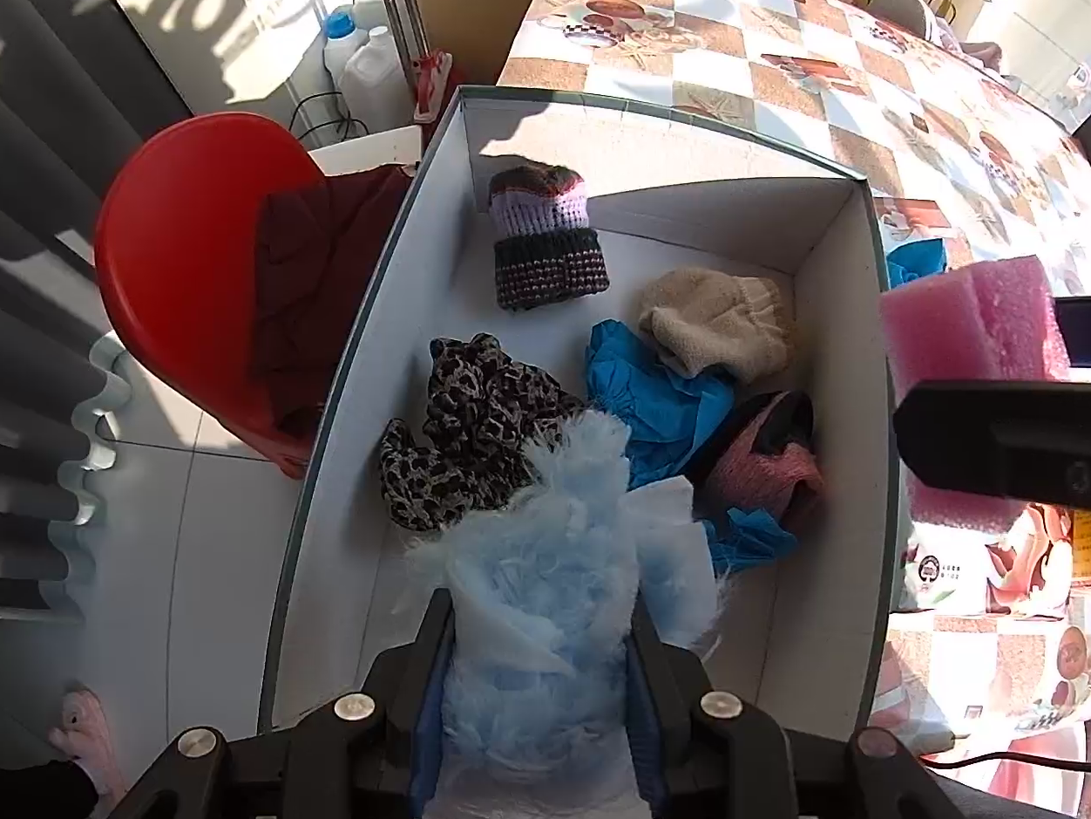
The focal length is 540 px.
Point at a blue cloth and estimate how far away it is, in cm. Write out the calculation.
Position in the image: (671, 412)
Edge pixels: (586, 383), (699, 446)
Size in pixels = sqrt((699 - 586)^2 + (446 - 383)^2) = 129 px
True size: about 6.0 cm
Distance from the camera = focal length * true size / size in pixels = 540 * 6.0 / 129 = 25.1 cm
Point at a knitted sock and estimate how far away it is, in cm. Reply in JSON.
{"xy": [550, 259], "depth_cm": 24.3}
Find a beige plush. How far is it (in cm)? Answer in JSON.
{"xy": [705, 317], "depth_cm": 24.6}
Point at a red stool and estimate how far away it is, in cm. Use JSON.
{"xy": [172, 243], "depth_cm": 39.8}
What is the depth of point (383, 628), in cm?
23.0
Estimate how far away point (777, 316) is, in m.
0.24
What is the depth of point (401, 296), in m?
0.20
